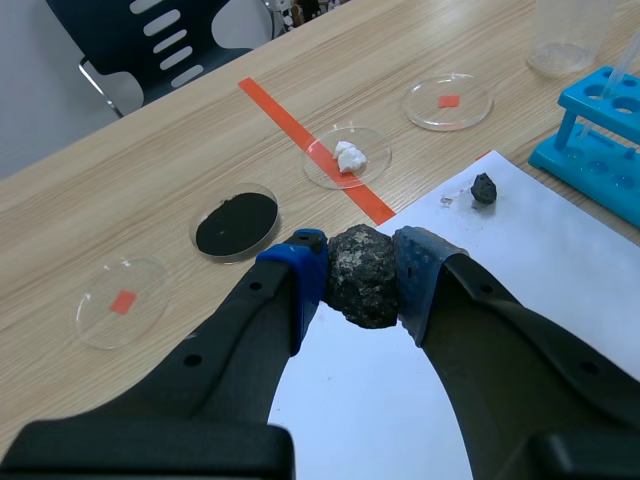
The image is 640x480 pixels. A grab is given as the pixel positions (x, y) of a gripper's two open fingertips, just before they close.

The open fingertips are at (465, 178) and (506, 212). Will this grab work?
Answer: Yes

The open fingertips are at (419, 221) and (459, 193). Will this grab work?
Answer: No

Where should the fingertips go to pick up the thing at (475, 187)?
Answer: [[458, 193], [509, 199]]

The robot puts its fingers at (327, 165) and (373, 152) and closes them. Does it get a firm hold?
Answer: Yes

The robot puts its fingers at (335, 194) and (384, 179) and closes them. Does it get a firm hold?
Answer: No

